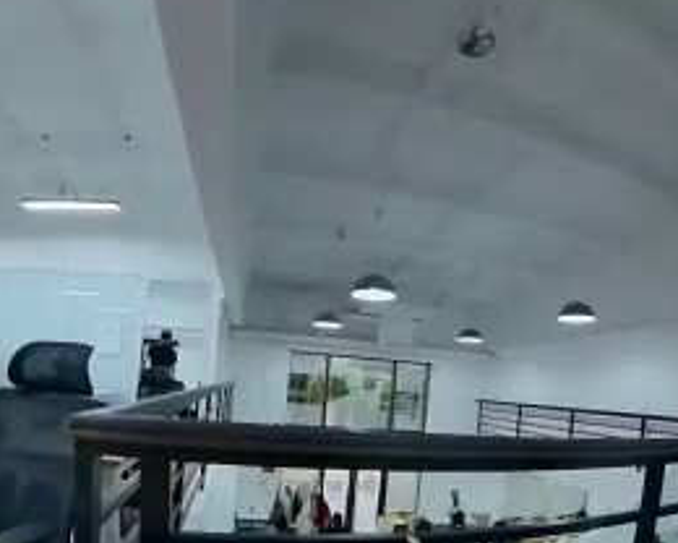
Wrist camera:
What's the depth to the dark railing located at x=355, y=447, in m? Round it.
0.7

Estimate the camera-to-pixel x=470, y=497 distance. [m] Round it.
7.4

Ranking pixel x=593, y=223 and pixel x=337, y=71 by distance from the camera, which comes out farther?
pixel x=593, y=223

